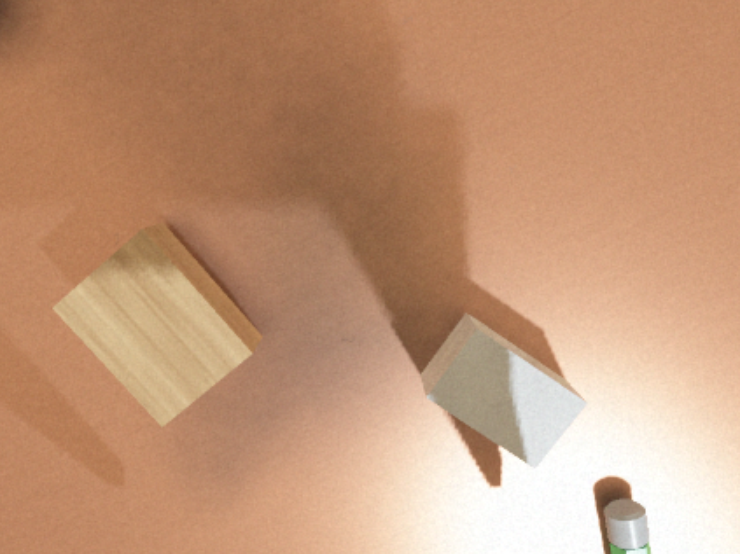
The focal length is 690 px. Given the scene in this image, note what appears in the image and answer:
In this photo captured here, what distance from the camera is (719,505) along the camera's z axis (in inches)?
7.20

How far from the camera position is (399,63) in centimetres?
16.5

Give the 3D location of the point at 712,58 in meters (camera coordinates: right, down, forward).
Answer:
(0.079, -0.050, 0.165)

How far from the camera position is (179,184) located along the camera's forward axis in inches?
6.63

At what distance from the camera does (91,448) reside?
179mm

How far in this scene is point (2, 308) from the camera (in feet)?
0.567

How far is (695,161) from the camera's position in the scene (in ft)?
0.554

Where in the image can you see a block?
[160, 322]

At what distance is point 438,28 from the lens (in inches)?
6.43

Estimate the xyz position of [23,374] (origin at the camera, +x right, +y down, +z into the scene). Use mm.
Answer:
(-91, 26, 176)

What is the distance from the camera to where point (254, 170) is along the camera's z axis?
0.551 ft
